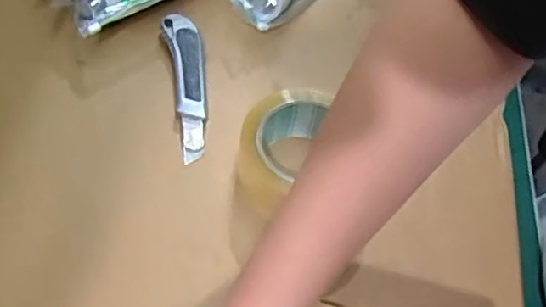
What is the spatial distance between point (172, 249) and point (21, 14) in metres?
0.296

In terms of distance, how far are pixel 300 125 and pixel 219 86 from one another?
92 millimetres

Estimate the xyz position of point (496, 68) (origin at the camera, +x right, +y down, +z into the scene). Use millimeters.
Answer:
(104, -40, 293)

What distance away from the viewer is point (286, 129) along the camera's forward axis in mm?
535

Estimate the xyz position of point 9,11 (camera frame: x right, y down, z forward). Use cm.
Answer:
(-27.0, -14.6, 61.1)

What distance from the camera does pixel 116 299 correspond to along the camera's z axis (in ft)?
1.553

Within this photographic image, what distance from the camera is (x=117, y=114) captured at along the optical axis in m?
0.568

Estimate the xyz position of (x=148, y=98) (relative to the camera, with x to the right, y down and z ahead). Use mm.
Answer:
(-120, -53, 579)

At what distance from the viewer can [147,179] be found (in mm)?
549

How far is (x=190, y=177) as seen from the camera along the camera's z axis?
0.554 metres

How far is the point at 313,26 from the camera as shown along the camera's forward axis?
2.091 feet

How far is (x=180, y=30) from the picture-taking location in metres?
0.591

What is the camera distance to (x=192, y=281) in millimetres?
490

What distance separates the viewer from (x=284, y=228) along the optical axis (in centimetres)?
29.8
